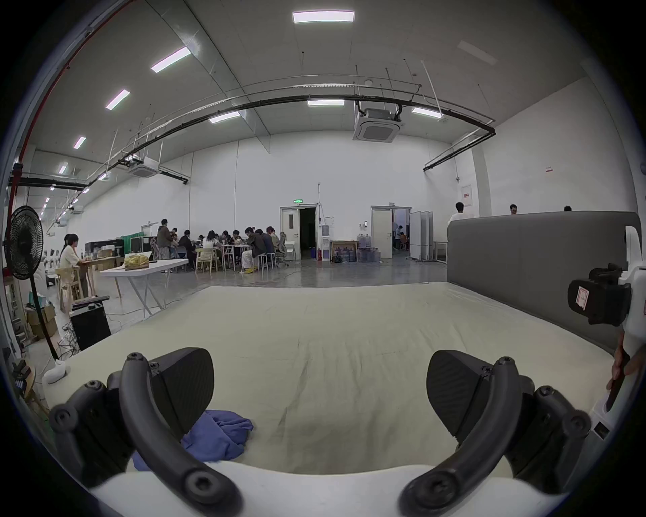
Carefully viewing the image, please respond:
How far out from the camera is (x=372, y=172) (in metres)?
7.093

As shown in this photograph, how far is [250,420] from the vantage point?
28.6 centimetres

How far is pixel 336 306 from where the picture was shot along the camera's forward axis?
100.1 cm

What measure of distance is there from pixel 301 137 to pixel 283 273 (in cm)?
579.8

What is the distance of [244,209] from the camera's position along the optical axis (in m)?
7.241

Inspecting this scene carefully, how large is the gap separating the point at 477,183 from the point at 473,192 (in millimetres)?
472

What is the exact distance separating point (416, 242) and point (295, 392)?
7335 mm

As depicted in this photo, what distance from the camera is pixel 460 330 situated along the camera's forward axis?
609 millimetres

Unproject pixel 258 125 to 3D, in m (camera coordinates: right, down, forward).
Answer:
(-2.336, -4.833, 5.544)

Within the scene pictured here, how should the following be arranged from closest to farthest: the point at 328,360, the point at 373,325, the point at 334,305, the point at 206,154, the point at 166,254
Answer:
the point at 328,360
the point at 373,325
the point at 334,305
the point at 166,254
the point at 206,154

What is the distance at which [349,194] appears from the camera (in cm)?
721.7

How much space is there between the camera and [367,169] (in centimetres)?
708.1

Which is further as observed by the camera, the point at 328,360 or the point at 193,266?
the point at 193,266

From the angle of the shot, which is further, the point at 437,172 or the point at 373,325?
the point at 437,172

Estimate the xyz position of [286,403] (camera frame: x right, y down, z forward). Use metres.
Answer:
(-0.084, 0.331, 0.353)

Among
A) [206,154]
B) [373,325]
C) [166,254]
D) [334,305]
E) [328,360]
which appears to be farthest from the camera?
[206,154]

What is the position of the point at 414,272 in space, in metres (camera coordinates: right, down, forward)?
(2.461, 0.360, 4.761)

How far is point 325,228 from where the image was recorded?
7182 mm

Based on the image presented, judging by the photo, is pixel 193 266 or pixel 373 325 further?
pixel 193 266

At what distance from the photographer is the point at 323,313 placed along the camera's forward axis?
91.0 cm

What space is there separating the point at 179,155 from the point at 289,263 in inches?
307.50

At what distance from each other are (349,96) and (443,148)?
21.949ft

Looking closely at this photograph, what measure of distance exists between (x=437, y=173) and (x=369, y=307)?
28.688ft
